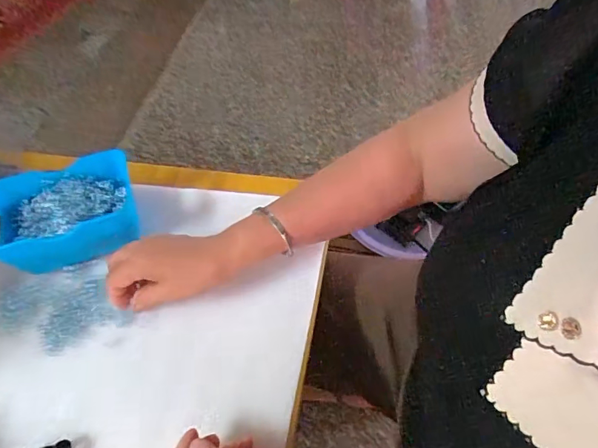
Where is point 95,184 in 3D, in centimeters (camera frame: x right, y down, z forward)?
(-23.1, -4.5, 49.9)

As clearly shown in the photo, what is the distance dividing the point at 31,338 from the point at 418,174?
16.48 inches

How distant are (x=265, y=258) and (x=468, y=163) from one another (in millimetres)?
216

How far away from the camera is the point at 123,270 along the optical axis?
1.350 ft

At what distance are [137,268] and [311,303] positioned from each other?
0.176 metres

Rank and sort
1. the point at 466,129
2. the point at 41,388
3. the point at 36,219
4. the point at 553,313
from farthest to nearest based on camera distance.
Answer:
the point at 36,219
the point at 41,388
the point at 466,129
the point at 553,313

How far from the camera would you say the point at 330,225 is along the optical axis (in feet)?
1.426

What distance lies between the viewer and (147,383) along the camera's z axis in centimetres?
42.6

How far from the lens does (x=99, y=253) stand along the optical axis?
483 millimetres

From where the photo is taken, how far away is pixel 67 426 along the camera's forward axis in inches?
15.64

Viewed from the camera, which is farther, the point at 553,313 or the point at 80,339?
the point at 80,339

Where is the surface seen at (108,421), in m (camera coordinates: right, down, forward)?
(-0.176, 0.182, 0.404)

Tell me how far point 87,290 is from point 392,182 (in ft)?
1.120

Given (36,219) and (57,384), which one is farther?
(36,219)

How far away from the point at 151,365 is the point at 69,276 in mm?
141

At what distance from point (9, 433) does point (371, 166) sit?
40.8 centimetres

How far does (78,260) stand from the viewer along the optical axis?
48.0 cm

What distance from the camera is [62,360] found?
0.431 m

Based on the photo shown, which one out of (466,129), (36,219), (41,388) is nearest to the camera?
(466,129)

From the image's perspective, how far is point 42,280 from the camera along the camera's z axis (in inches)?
18.89

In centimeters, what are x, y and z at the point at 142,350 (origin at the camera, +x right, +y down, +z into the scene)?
(-15.6, 12.6, 43.7)

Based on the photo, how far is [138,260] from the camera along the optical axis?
1.333 feet
